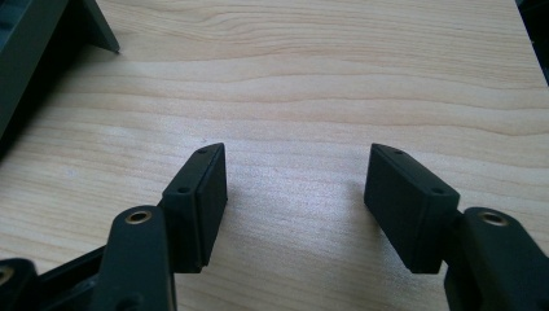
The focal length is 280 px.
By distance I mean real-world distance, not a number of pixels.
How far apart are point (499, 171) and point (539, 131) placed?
32 millimetres

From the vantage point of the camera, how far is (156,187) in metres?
0.110

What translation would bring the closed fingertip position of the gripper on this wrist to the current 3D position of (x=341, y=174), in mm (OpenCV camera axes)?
(18, 1, 0)

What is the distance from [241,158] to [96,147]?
6.2cm

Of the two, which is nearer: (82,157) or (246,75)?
(82,157)

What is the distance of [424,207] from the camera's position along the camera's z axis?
6.5 cm

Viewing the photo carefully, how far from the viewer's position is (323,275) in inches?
3.71

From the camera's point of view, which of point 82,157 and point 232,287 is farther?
point 82,157

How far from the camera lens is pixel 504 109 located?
128 mm

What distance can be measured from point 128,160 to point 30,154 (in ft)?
0.139

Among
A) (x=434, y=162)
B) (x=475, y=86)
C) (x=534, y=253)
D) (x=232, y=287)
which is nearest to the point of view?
(x=534, y=253)

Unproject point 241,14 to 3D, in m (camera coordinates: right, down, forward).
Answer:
(-0.019, -0.081, 0.162)

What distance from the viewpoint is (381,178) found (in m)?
0.084

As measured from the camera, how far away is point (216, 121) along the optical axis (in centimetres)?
12.5

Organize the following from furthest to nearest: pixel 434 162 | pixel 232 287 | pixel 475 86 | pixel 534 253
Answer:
pixel 475 86, pixel 434 162, pixel 232 287, pixel 534 253

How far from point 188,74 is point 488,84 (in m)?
0.147

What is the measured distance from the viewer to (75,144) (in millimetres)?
120

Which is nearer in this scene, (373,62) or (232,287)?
(232,287)

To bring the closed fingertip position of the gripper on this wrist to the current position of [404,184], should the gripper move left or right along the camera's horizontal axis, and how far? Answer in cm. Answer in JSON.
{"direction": "right", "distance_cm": 2.5}

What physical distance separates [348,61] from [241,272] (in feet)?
0.366

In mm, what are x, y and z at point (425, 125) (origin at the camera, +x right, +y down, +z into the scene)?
(67, -13, 124)

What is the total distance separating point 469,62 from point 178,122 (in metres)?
0.147

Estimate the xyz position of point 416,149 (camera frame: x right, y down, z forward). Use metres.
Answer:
(0.060, -0.002, 0.118)

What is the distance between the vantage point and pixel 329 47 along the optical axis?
14.9cm

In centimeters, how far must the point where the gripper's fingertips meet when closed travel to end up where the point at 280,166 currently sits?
0.7

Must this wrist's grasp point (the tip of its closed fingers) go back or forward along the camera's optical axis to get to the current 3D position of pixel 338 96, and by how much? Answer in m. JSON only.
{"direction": "forward", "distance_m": 0.020}

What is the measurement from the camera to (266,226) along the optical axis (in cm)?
10.3
